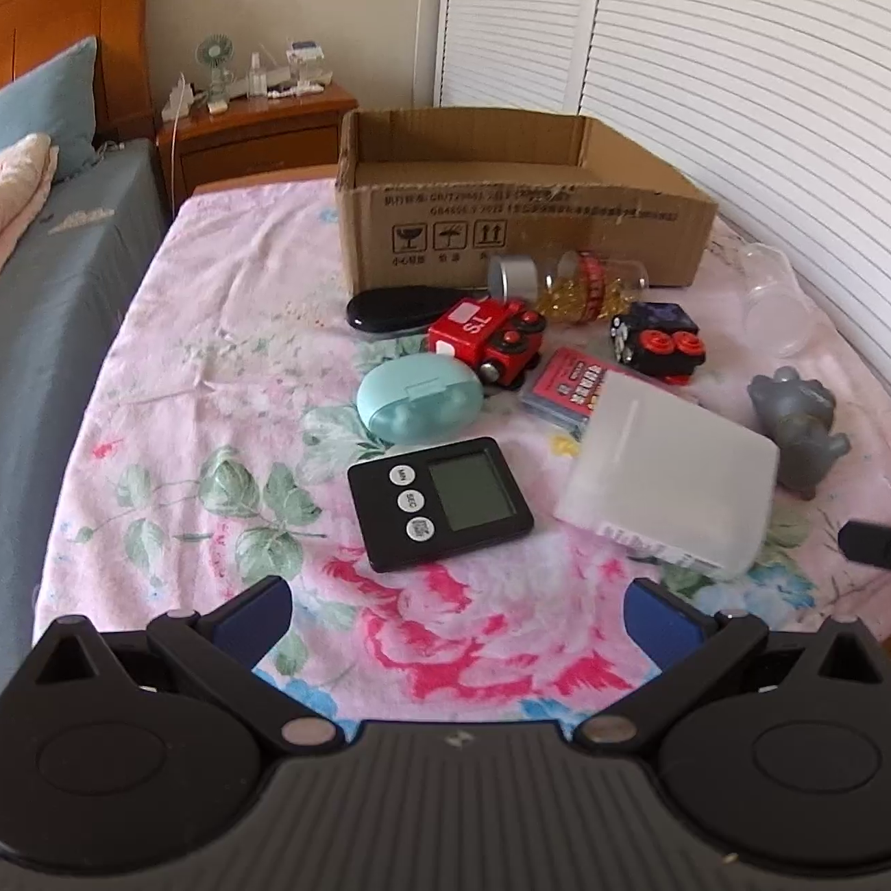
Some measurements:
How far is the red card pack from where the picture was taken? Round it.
Close to 25cm.
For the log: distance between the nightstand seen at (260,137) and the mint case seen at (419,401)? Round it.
Straight line: 108cm.
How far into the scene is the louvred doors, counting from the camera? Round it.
38cm.
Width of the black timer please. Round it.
Around 7cm, I'd say.
